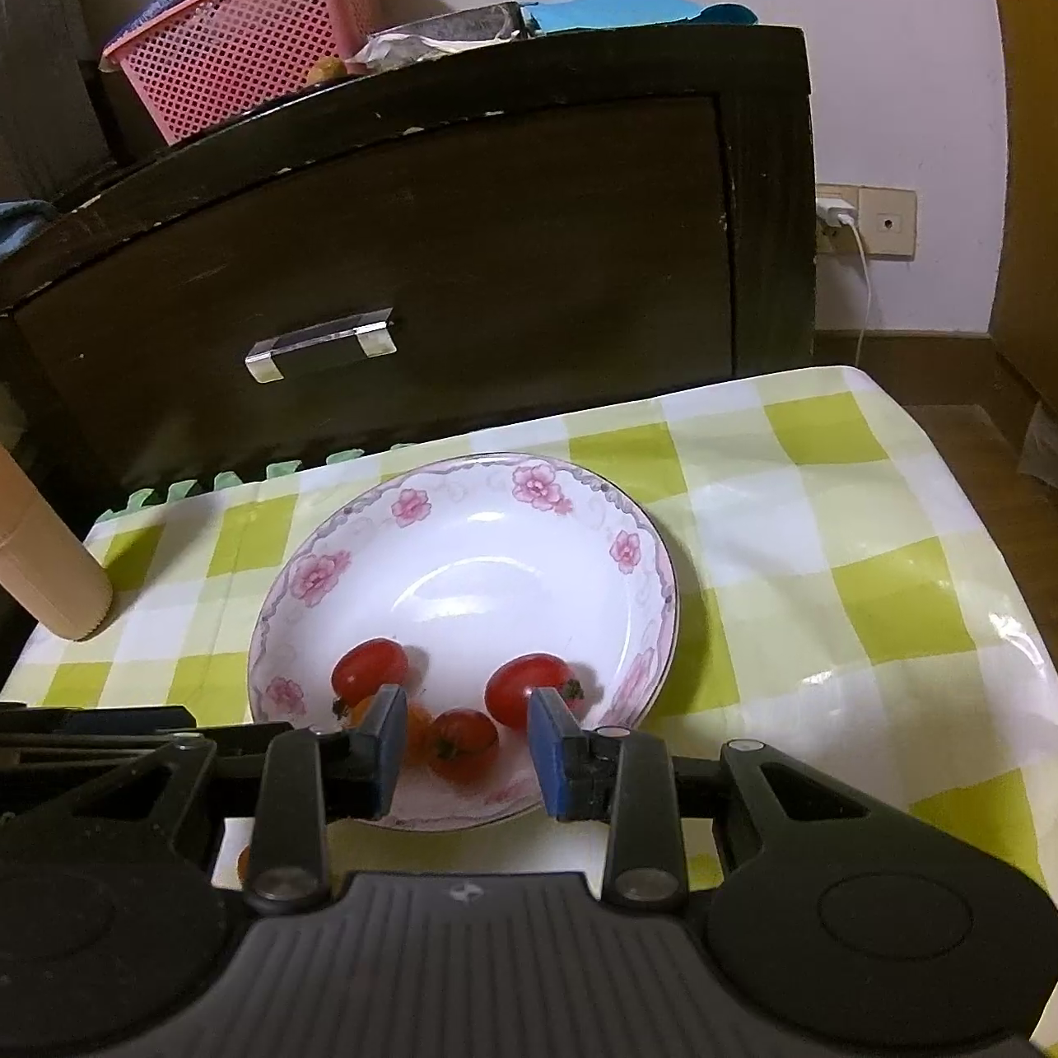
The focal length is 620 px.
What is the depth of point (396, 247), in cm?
28.5
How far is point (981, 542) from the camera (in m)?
0.203
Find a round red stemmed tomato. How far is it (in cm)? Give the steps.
Pixel: (507, 695)
Edges: (488, 710), (568, 667)
Span in pixels = sqrt((568 - 488)^2 + (710 - 667)^2) = 91 px
Actual span ≈ 3.4 cm
Distance = focal length * actual span / span in pixels = 620 * 3.4 / 91 = 23.2 cm
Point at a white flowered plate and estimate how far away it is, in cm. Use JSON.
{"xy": [480, 561], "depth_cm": 29.1}
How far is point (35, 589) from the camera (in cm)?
30.6
